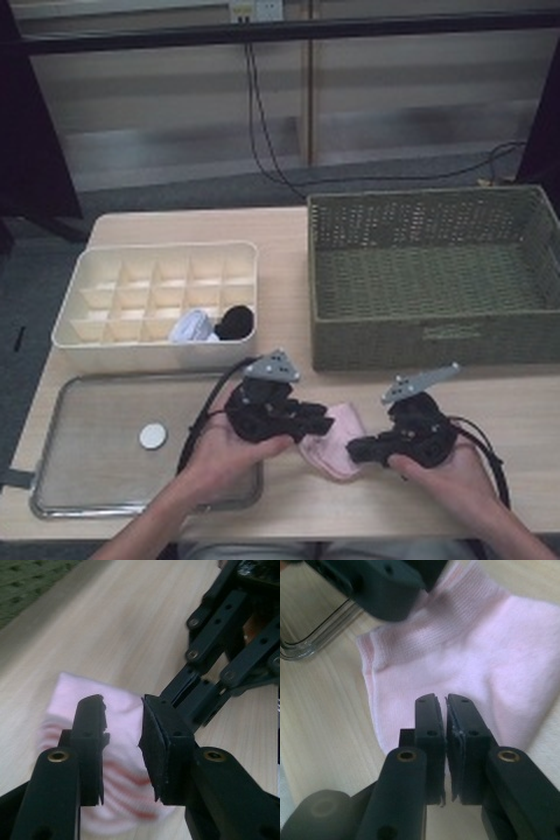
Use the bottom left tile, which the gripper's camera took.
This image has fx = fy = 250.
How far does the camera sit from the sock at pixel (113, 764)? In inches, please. 5.1
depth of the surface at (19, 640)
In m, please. 0.171
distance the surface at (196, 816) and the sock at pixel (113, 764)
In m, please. 0.067
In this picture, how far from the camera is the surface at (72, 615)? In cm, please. 20.6
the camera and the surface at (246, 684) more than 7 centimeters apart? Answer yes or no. yes
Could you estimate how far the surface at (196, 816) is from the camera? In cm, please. 6.9
